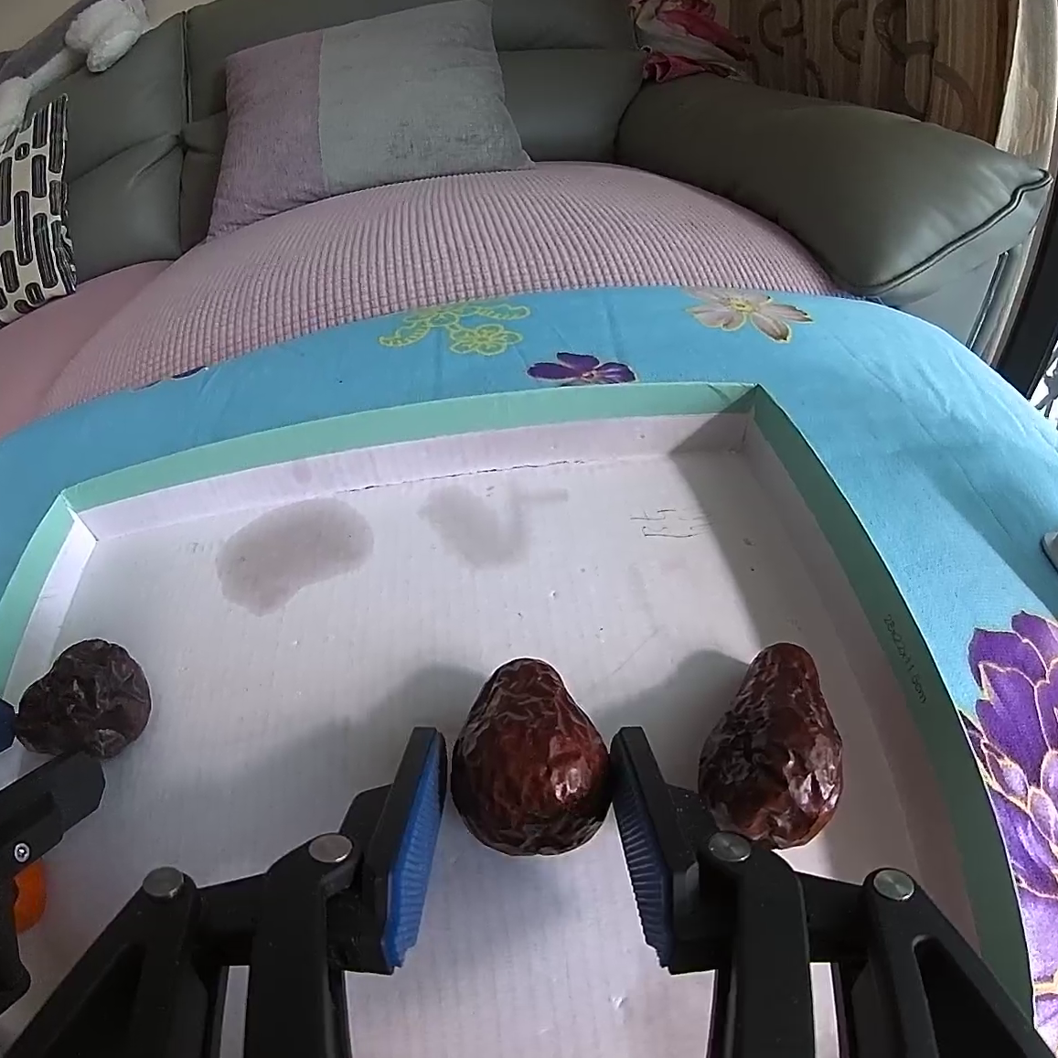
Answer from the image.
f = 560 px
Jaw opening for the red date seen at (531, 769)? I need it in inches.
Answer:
~1.3 inches
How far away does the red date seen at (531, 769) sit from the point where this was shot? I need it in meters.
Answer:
~0.103 meters
